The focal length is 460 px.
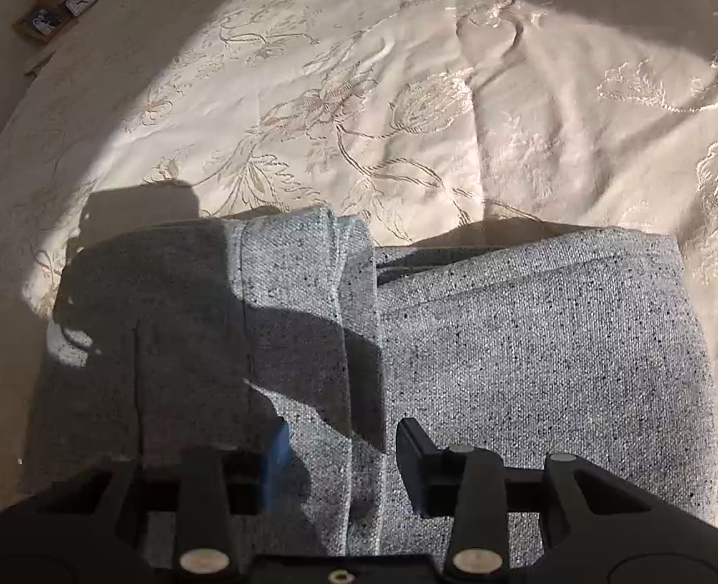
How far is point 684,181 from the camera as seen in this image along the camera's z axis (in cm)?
19.3

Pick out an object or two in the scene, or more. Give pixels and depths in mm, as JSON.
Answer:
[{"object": "embroidered bedspread", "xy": [456, 92], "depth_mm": 262}, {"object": "pants", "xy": [518, 354], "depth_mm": 153}]

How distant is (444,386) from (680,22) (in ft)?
1.022

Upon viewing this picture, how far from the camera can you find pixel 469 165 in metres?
0.236

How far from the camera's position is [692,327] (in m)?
0.134

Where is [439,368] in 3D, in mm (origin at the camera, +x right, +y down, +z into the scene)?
(29, 27, 163)

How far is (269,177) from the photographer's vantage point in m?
0.279

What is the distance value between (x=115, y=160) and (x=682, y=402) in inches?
16.52

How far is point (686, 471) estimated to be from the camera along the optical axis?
0.375 feet

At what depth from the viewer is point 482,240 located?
21.5 cm

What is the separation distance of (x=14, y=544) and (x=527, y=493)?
93 millimetres

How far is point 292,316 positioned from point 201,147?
233 millimetres

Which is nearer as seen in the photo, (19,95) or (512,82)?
(512,82)

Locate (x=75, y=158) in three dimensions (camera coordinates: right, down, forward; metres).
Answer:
(-0.273, -0.133, 0.377)

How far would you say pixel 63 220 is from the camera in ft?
1.104

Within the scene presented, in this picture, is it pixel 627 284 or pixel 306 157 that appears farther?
pixel 306 157

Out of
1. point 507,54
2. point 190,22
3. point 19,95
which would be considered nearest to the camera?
point 507,54

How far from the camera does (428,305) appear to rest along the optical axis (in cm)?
17.4
